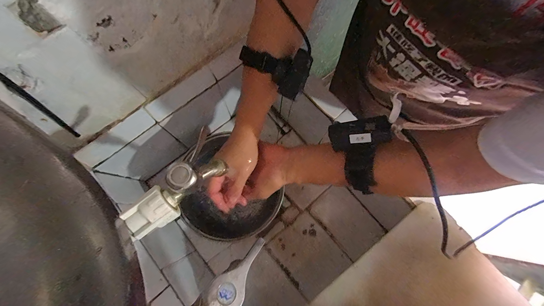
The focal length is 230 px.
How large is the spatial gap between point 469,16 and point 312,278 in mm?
592

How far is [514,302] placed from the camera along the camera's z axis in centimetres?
37.2

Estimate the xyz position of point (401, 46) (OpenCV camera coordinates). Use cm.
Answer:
(15.9, -13.1, 28.3)

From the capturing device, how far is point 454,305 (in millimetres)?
385

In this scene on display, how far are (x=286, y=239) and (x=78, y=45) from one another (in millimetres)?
569

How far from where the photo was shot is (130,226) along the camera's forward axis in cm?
22.5

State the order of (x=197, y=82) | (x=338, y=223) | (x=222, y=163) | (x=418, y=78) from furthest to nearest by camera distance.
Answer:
(x=338, y=223) → (x=197, y=82) → (x=418, y=78) → (x=222, y=163)

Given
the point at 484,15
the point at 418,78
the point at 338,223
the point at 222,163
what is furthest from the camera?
the point at 338,223

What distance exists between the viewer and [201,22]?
38.7cm

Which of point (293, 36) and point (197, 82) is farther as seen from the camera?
point (197, 82)

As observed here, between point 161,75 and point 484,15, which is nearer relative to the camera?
point 484,15

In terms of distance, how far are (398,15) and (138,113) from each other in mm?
444

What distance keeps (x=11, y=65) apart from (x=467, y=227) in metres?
0.704

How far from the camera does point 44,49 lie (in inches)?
10.44

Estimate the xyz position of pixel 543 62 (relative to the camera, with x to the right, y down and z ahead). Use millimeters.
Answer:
(197, -66, 167)

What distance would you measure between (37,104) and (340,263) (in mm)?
660

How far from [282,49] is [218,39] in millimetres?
170

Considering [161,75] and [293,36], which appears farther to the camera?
[161,75]

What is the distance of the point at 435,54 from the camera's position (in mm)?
250

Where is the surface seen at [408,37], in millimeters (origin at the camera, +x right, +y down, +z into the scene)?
(156, -132, 264)

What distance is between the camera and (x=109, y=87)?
36.0 centimetres

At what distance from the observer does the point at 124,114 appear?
427mm

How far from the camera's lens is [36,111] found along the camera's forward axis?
31.2 centimetres
